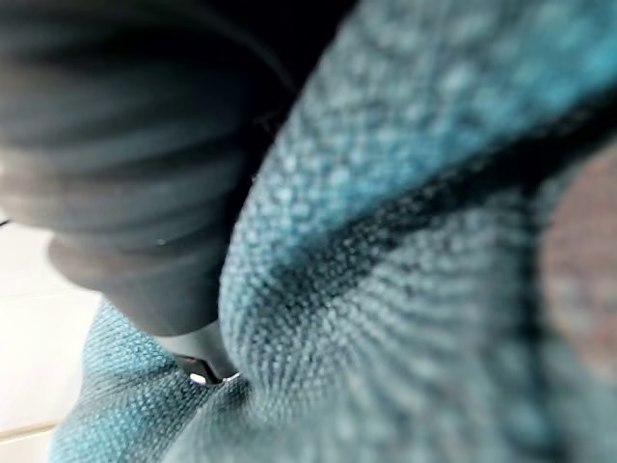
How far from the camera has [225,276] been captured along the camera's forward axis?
0.061 metres

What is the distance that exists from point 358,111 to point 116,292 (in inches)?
2.74

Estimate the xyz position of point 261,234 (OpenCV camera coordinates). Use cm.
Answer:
(-0.7, -0.2, 5.5)

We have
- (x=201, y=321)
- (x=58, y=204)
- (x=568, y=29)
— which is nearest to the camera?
(x=568, y=29)

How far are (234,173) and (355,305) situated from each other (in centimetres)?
3.4

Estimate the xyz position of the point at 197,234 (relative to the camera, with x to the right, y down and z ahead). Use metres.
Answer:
(-0.023, -0.002, 0.066)

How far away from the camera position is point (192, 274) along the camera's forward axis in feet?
0.236

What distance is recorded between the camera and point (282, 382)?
5.9 centimetres

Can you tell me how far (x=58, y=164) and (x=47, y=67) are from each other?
0.016 meters

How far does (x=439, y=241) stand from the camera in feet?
0.146

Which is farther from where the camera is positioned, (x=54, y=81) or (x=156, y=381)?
(x=156, y=381)

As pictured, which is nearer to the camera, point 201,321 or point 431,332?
point 431,332

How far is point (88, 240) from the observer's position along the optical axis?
0.200 feet

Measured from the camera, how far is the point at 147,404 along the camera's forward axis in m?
0.086

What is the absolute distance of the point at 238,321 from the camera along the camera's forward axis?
62 millimetres

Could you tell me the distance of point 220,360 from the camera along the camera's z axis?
85mm

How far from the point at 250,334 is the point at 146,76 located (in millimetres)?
49
